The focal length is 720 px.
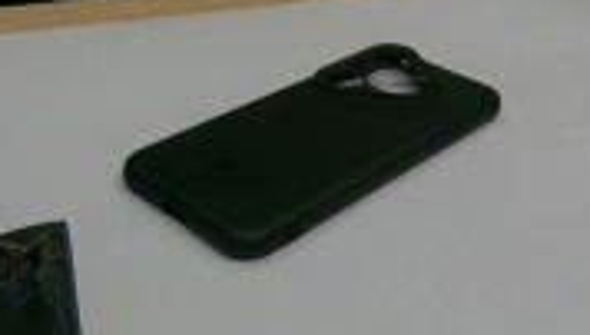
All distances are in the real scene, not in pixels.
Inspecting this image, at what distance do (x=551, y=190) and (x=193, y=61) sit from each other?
0.193 metres

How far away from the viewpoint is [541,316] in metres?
0.223

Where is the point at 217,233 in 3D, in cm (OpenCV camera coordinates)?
(-2.6, 2.3, 25.0)

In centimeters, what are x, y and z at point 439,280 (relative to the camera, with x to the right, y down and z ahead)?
(4.9, 3.8, 23.9)

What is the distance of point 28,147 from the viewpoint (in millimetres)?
308

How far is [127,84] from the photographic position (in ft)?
1.175

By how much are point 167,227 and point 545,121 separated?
18.3 cm

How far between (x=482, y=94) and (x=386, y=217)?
0.324 ft

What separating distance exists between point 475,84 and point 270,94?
0.098 metres

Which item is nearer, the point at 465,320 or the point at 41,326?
the point at 41,326

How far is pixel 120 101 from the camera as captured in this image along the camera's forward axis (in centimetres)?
34.5

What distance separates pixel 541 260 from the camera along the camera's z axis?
0.813 ft

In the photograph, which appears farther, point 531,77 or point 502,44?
point 502,44

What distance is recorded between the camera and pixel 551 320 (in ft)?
0.729

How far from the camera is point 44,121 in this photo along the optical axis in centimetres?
32.8

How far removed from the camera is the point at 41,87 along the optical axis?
35.5cm

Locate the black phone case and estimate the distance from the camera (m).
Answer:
(313, 147), 0.292 m
